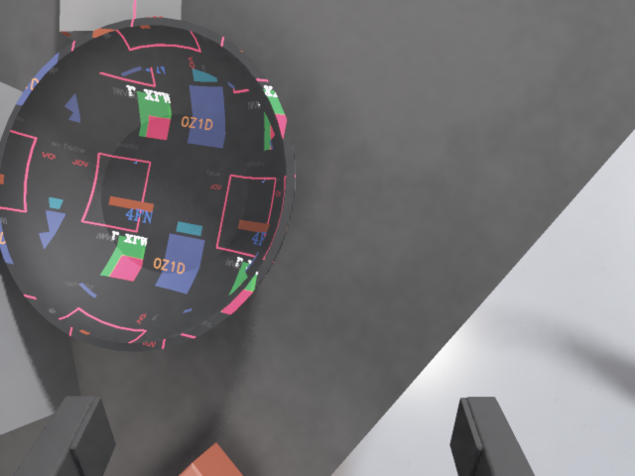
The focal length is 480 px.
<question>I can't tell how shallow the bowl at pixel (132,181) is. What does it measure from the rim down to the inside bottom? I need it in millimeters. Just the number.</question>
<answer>28</answer>
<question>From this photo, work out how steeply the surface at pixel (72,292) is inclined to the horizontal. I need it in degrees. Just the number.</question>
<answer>52</answer>
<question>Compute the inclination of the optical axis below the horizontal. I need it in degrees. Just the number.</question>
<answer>77</answer>
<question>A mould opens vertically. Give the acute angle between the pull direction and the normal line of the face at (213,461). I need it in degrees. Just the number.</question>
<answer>90</answer>
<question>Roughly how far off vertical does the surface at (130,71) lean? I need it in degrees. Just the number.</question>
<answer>44</answer>
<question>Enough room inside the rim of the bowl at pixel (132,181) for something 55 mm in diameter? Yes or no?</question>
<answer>Yes.</answer>
